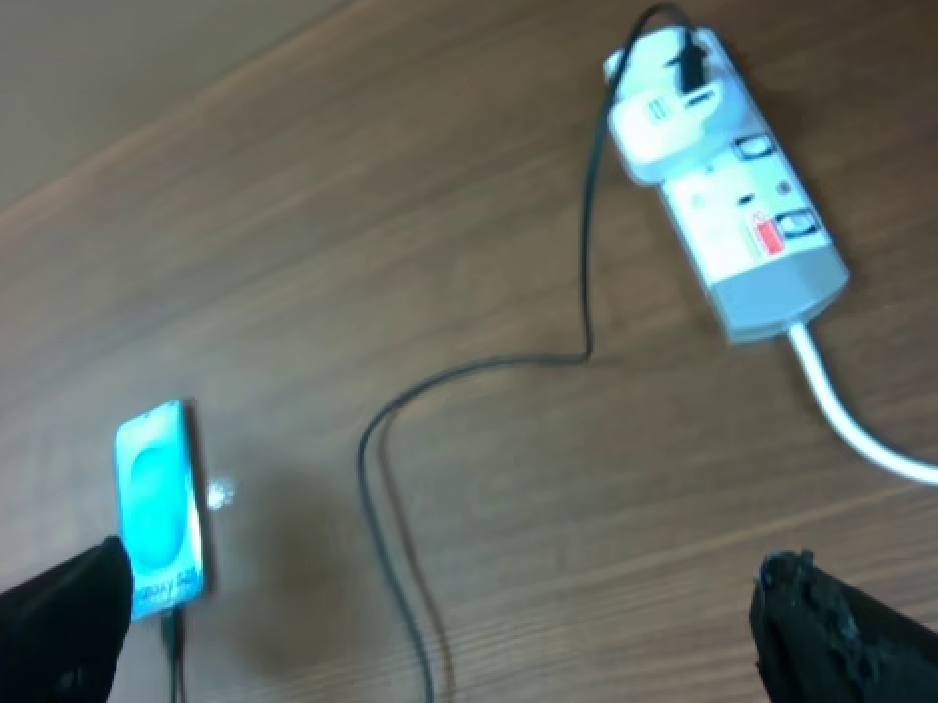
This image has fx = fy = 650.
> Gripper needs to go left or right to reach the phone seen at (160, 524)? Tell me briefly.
My answer: left.
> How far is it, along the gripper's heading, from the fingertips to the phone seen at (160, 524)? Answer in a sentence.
It's 11.5in.
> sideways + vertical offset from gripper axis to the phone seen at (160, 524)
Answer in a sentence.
Go 8.1in to the left and 9.4in down.
